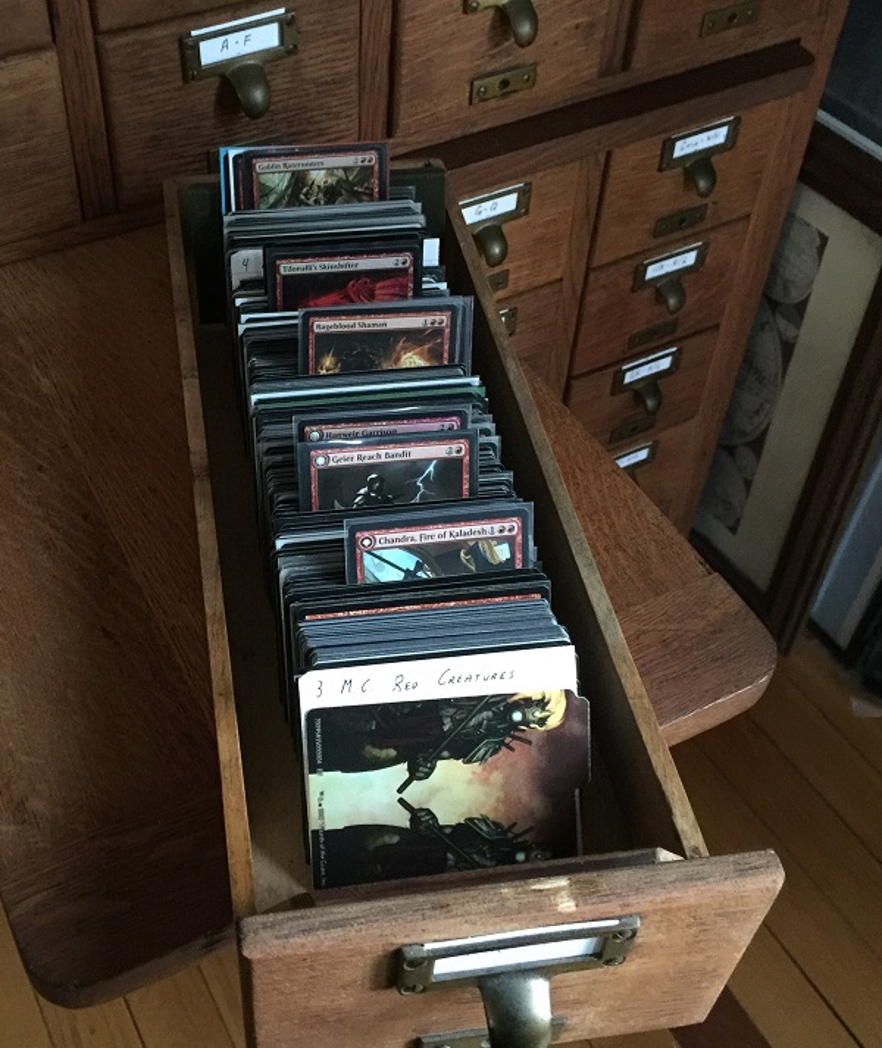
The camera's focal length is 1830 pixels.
Is the stack of trading cards @ (391, 531) small enough across to fit a 18 centimetres opening?
Answer: Yes
What gripper opening do I need for the brass label holder @ (241, 55)? Round it.
Answer: 6 centimetres
Is the white divider card @ (441, 676) or is the brass label holder @ (241, 55) the farther one from the camera?
Answer: The brass label holder
